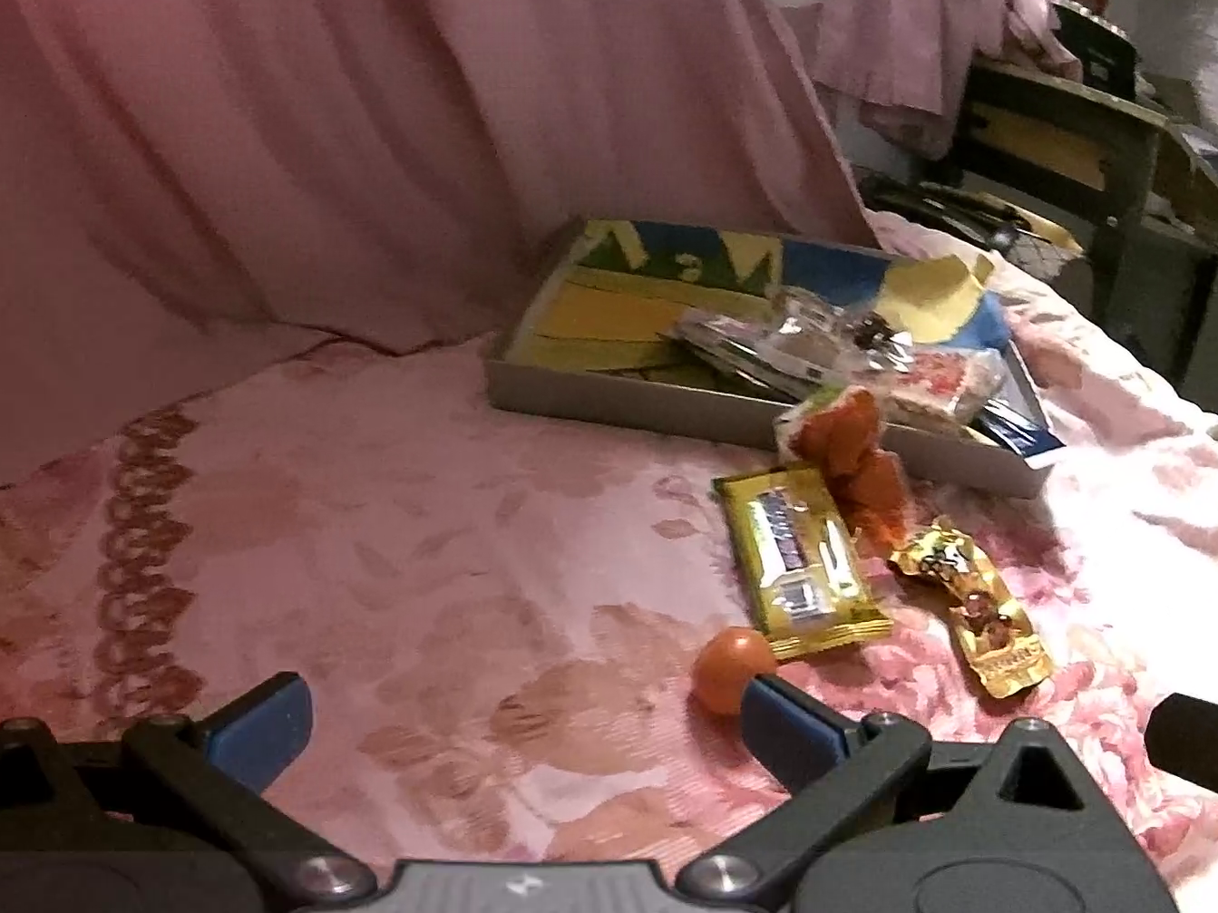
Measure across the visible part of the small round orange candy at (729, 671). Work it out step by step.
True size ~ 3.6 cm
Endpoints: (700, 708), (760, 633)
Size in the image = sqrt((760 - 700)**2 + (708 - 633)**2) = 96 px
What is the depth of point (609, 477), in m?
0.35
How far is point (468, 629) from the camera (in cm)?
27.3
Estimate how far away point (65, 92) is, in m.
0.31
